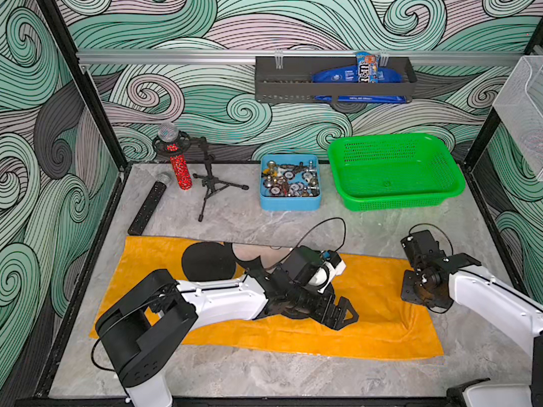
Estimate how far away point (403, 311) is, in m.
0.89
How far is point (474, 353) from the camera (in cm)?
83.9
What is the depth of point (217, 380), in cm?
80.7
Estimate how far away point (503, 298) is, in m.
0.53
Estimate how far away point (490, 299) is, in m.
0.54
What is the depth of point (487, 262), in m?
1.00
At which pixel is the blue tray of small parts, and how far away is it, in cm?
(291, 182), 117.6 cm
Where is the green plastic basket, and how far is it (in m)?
(416, 172), 1.205 m
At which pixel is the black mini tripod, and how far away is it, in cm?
(211, 184), 109.3 cm
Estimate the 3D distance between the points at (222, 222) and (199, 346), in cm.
35.8
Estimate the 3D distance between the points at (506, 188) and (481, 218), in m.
0.12
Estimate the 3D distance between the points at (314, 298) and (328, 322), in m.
0.06
